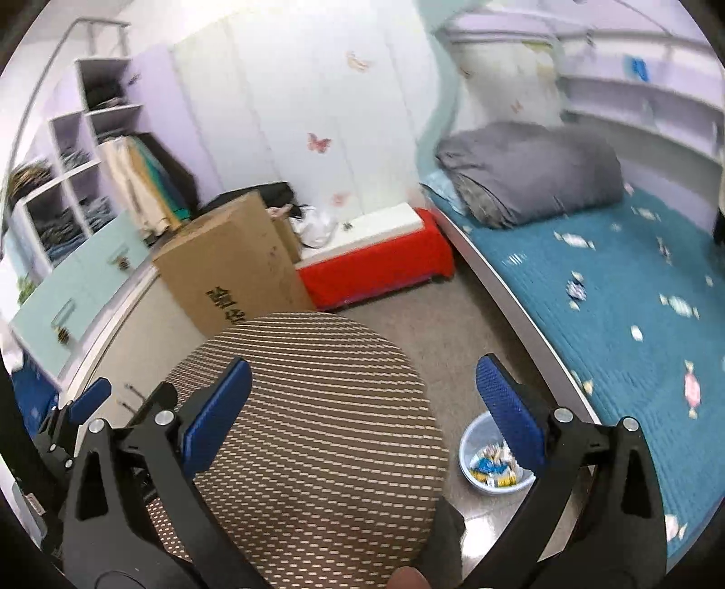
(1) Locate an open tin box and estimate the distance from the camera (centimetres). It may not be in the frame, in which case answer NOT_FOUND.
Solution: NOT_FOUND
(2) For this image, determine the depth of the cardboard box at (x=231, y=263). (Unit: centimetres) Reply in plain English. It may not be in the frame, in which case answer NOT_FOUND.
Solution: The camera sees the cardboard box at (x=231, y=263) at a depth of 92.7 centimeters.
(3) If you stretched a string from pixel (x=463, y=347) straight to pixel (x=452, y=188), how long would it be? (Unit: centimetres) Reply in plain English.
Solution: The distance separating pixel (x=463, y=347) and pixel (x=452, y=188) is roughly 77.4 centimeters.
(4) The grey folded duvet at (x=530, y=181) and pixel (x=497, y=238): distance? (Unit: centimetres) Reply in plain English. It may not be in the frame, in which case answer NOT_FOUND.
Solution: As the crow flies, the grey folded duvet at (x=530, y=181) to pixel (x=497, y=238) is 27.2 centimeters.
